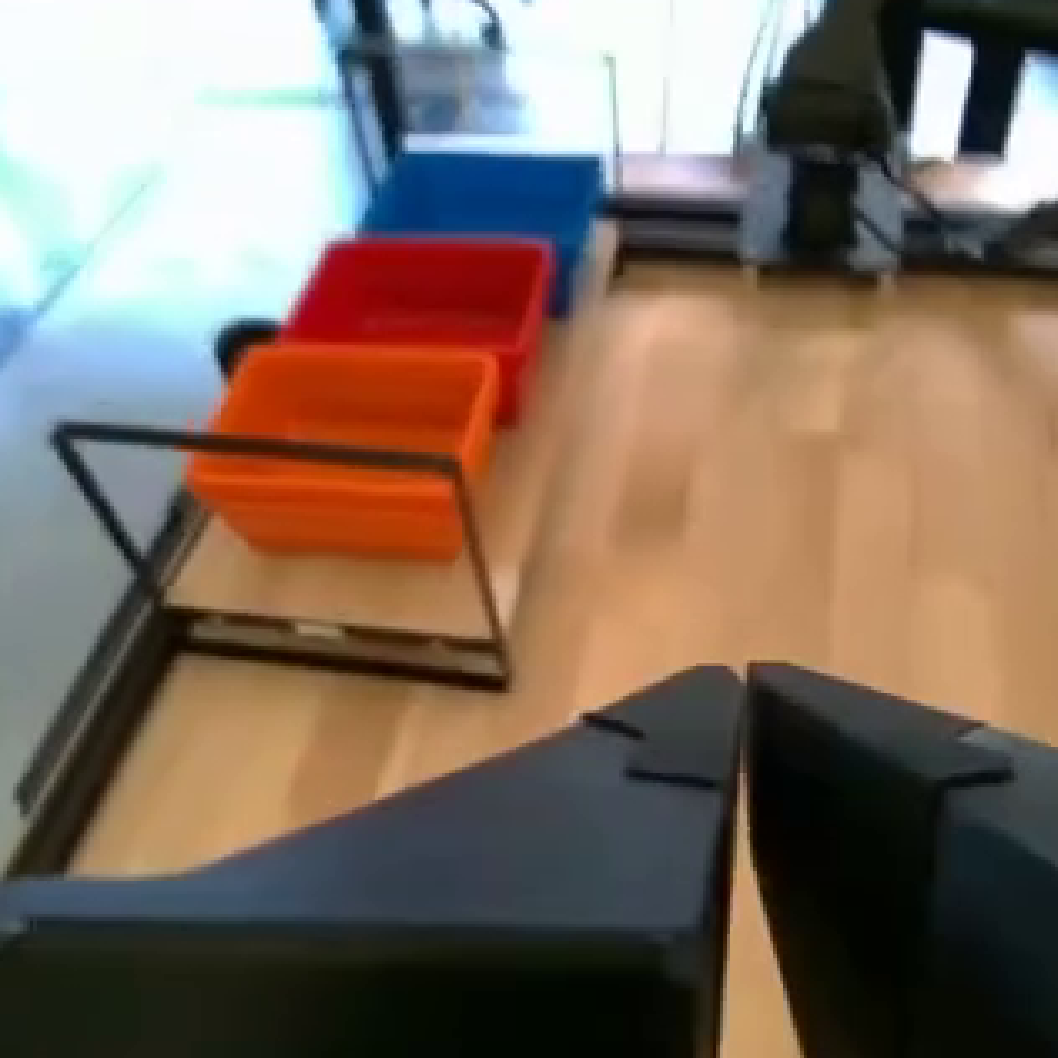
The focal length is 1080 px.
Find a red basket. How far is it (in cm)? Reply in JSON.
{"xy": [403, 289], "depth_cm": 73.2}
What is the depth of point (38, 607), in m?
1.698
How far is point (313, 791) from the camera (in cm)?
58.7
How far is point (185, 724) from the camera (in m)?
0.617
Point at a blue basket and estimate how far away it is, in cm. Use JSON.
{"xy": [446, 195], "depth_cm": 80.8}
